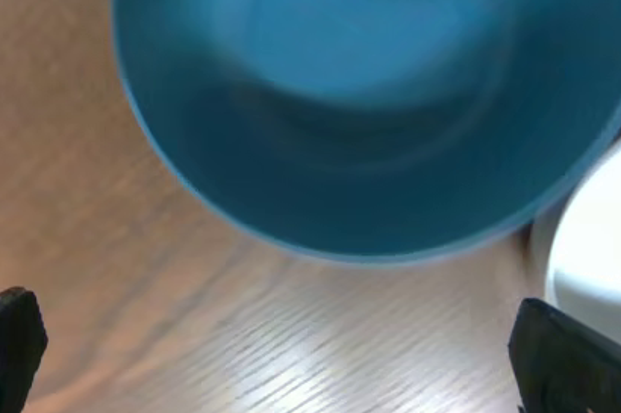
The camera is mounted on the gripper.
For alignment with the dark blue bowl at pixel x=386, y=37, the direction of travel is right.
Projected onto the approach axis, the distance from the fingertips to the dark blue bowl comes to 0.142 m.
